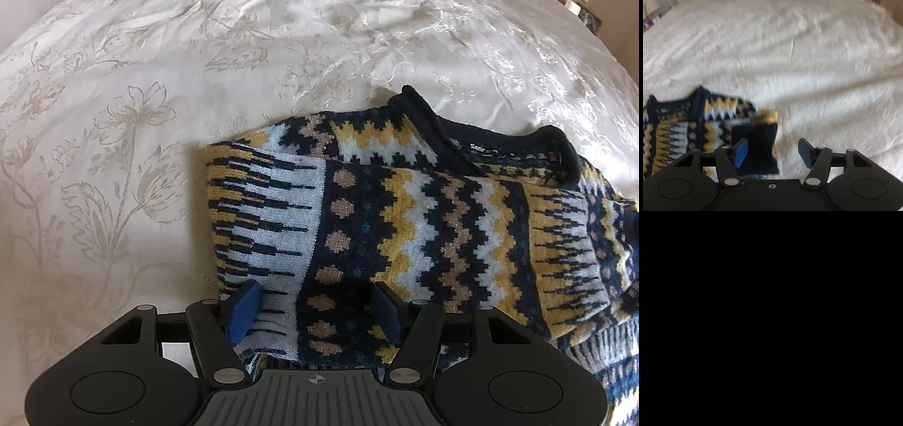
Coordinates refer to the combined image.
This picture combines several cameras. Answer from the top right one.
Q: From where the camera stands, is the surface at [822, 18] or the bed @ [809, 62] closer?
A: the bed @ [809, 62]
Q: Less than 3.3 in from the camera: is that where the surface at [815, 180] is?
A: yes
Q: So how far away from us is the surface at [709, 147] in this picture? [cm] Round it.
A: 18 cm
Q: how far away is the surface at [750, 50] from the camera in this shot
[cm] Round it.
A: 30 cm
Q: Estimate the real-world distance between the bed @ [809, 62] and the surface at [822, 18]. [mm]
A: 278 mm
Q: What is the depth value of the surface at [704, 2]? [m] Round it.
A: 0.71 m
